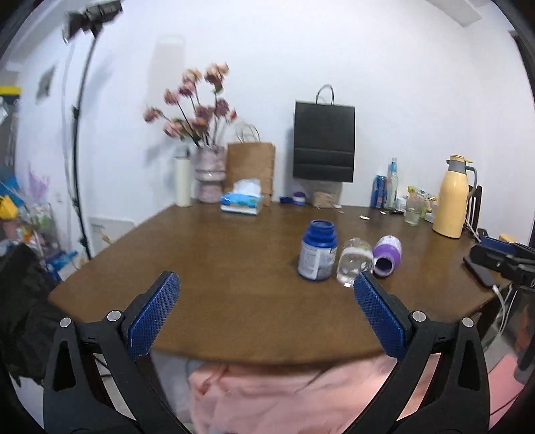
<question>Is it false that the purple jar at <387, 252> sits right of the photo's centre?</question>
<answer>no</answer>
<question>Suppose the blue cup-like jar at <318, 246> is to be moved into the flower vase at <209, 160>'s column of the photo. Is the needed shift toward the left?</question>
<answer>yes</answer>
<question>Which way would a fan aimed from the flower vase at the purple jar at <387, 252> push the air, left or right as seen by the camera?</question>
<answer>right</answer>
